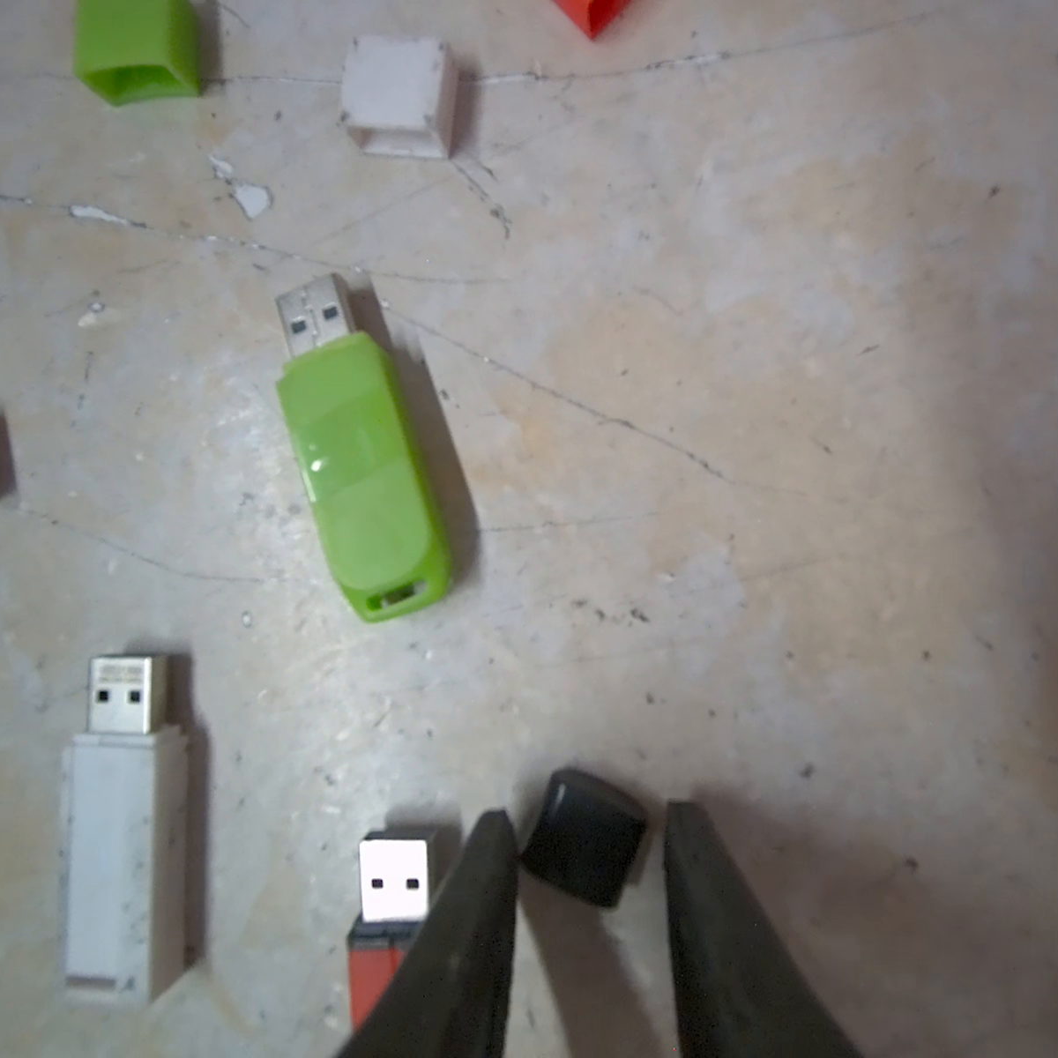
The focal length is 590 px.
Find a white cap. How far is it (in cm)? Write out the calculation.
Position in the image: (399, 95)
Edges: (340, 93), (455, 99)
Apparent size = sqrt((455 - 340)^2 + (99 - 93)^2) = 115 px
Real size ≈ 2.0 cm
Depth = focal length * real size / apparent size = 590 * 2.0 / 115 = 10.3 cm
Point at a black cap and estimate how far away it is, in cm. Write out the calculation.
Position in the image: (583, 847)
Edges: (537, 816), (636, 859)
Apparent size = sqrt((636 - 537)^2 + (859 - 816)^2) = 108 px
Real size ≈ 1.7 cm
Depth = focal length * real size / apparent size = 590 * 1.7 / 108 = 9.3 cm
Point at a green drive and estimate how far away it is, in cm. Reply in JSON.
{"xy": [362, 477], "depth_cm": 9.7}
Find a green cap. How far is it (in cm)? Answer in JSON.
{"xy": [137, 51], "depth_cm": 10.6}
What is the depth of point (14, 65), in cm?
11.7
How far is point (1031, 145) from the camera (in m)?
0.099
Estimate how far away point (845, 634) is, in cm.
9.8
